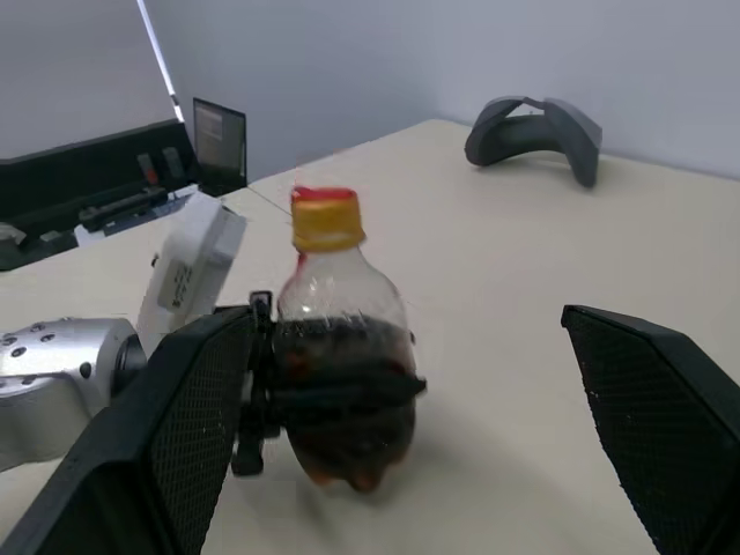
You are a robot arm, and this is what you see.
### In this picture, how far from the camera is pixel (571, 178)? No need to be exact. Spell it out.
Fifty-eight centimetres.

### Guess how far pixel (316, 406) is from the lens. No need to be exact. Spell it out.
Twenty centimetres.

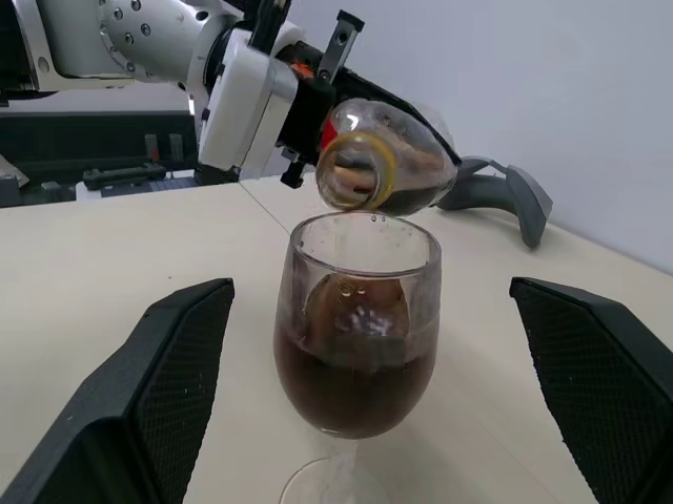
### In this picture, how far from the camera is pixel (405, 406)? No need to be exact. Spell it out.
Eighteen centimetres.

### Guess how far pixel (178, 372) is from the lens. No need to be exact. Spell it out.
Seven centimetres.

